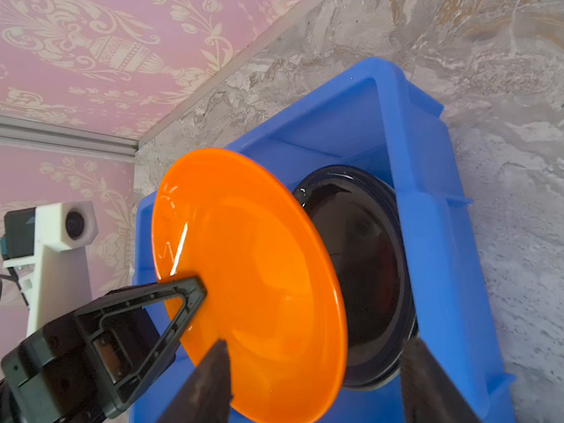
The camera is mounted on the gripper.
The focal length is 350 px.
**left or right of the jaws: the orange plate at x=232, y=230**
Left

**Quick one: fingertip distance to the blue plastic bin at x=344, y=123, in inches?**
6.9 inches

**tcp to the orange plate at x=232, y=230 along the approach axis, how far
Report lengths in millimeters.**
110 millimeters

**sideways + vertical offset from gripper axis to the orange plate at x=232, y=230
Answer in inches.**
1.9 inches to the left, 1.7 inches down

